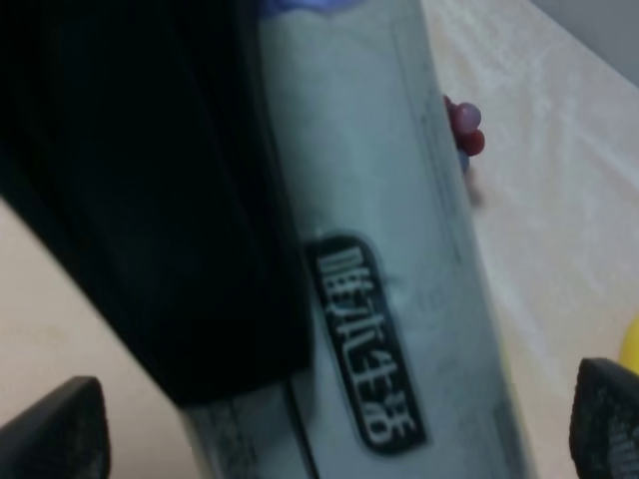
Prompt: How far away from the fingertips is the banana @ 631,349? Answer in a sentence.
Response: The straight-line distance between the gripper tips and the banana @ 631,349 is 11 inches.

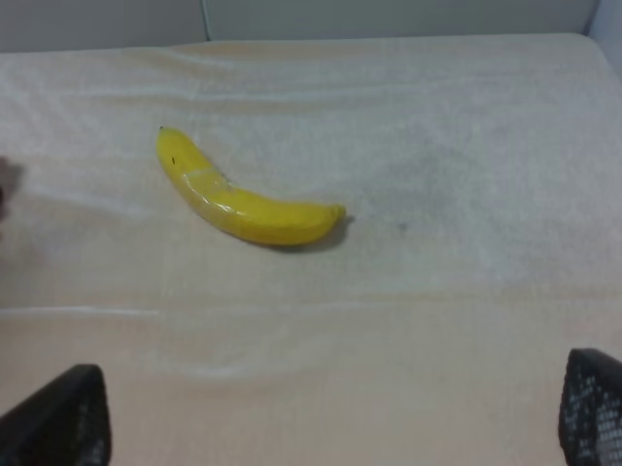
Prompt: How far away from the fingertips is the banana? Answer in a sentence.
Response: The straight-line distance between the gripper tips and the banana is 13 inches.

